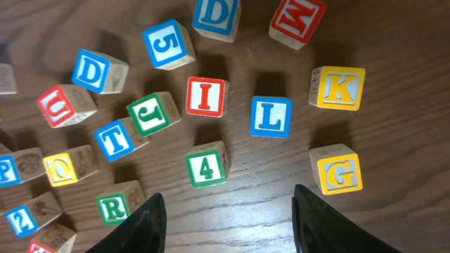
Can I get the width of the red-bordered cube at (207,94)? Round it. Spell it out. three centimetres
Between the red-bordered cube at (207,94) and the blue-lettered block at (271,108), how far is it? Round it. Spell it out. five centimetres
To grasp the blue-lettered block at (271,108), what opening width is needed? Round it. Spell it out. three centimetres
